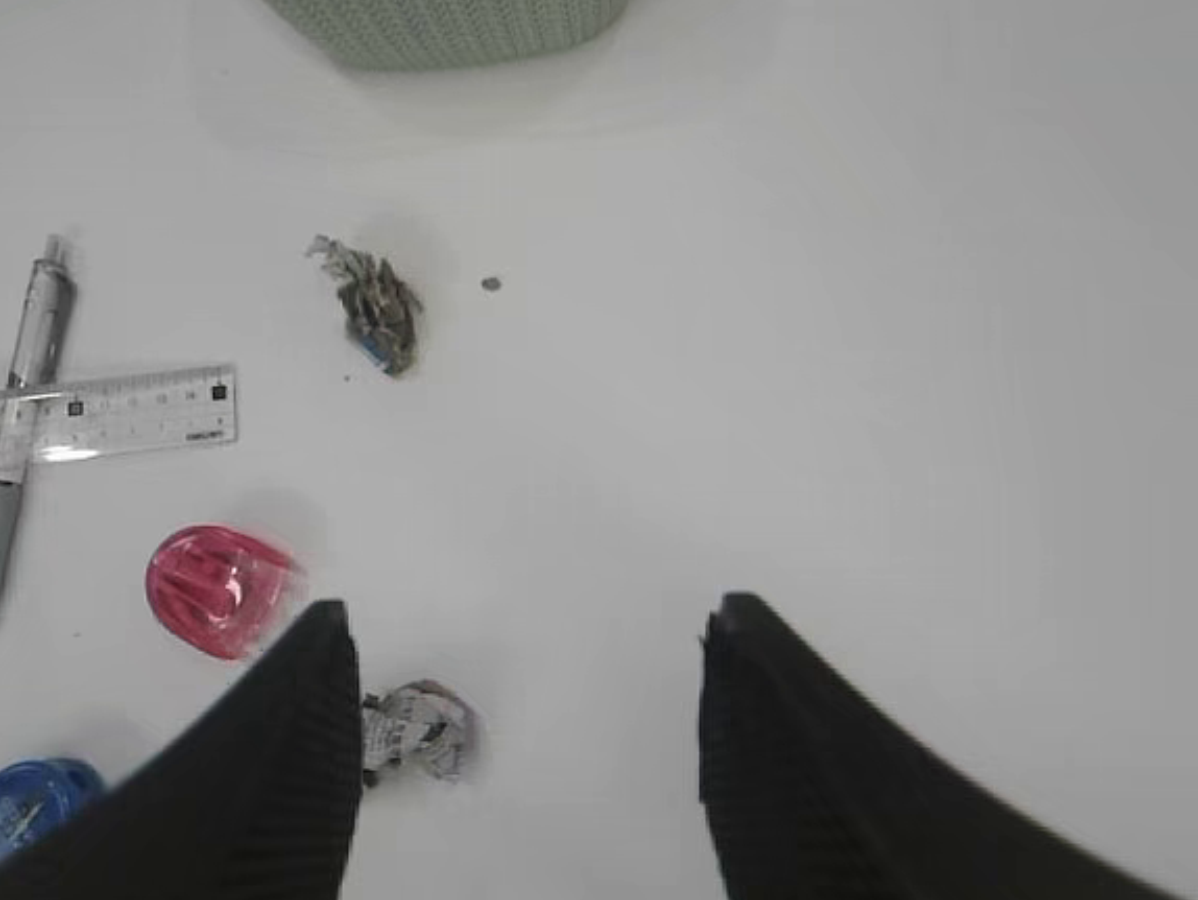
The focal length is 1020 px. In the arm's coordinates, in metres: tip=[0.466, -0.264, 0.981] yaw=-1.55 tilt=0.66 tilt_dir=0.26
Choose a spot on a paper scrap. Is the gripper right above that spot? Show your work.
Paper scrap: pixel (418, 729)
Where the gripper would land: (632, 631)
Error right in the image ≈ -0.060 m
Error up in the image ≈ -0.027 m
Image right, in the arm's axes = (cos(yaw), sin(yaw)) = (cos(-1.55), sin(-1.55)) = (0.021, -1.000)
Image up, in the arm's axes = (-sin(yaw), cos(yaw)) = (1.000, 0.021)
Move = error right · image right + error up · image up = -0.060 · (0.021, -1.000) + (-0.027) · (1.000, 0.021) = (-0.028, 0.059) m
Target = tip + move = (0.466, -0.264) + (-0.028, 0.059) = (0.438, -0.205) m
Distance to move = √((-0.028)² + 0.059²) = 0.065 m
Lined up (within 0.02 m)? 0.065 ≥ 0.02, so no
